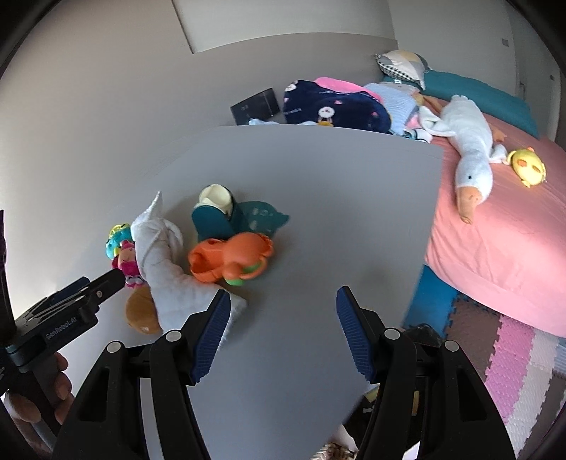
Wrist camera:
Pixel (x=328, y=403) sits 9.9 centimetres from the camera.
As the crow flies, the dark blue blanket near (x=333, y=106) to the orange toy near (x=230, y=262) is 48.2 centimetres.
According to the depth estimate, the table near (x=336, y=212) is 19.5 centimetres from the camera.
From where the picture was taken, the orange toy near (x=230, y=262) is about 15.1 centimetres away.
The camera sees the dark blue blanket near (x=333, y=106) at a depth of 45.3 centimetres.
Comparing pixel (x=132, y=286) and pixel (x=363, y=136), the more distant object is pixel (x=363, y=136).
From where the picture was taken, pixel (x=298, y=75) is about 60.4 centimetres away.
